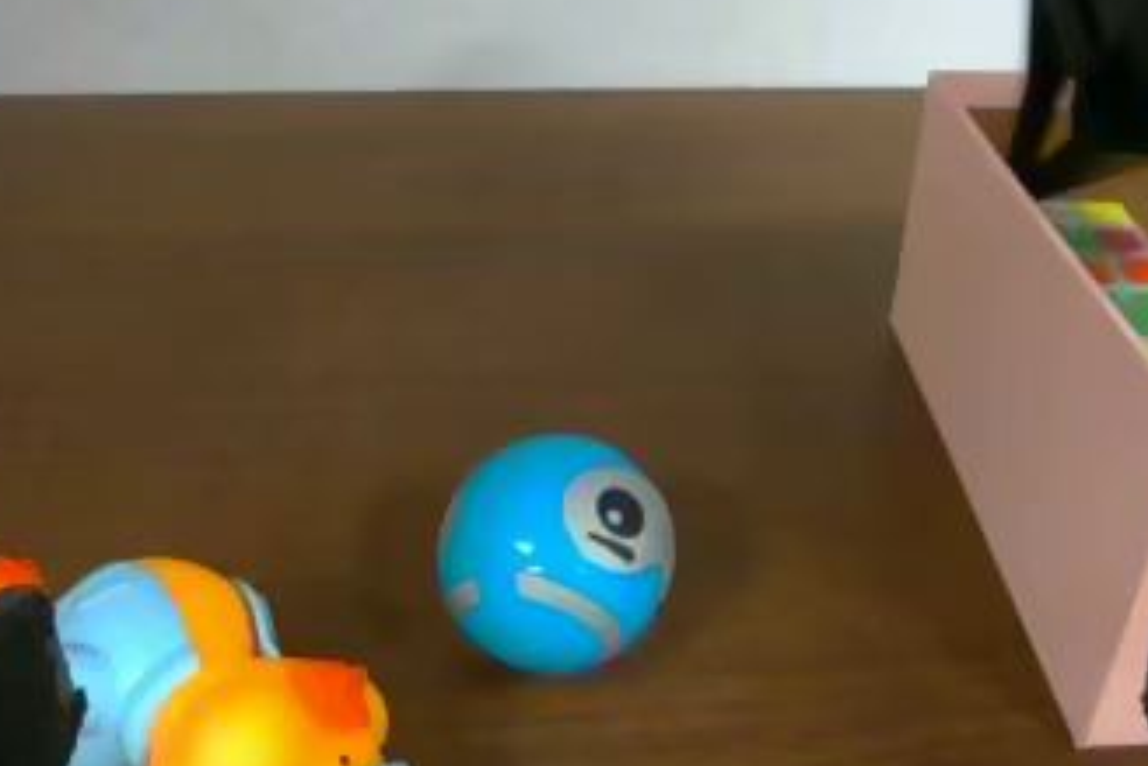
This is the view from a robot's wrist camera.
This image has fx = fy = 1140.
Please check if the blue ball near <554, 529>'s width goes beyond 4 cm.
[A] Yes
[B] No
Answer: [A] Yes
